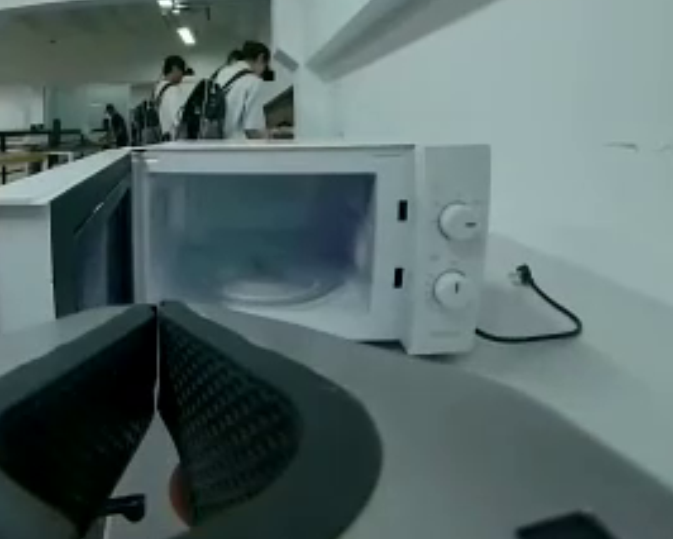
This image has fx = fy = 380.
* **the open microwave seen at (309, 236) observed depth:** 58.8 centimetres
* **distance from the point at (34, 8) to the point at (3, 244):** 340.9 centimetres
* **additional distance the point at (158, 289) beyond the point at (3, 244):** 38.3 centimetres
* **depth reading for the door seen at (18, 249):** 10.6 centimetres
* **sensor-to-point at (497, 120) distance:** 99.1 centimetres
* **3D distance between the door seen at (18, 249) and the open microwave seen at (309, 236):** 48.9 centimetres
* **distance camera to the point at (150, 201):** 43.2 centimetres
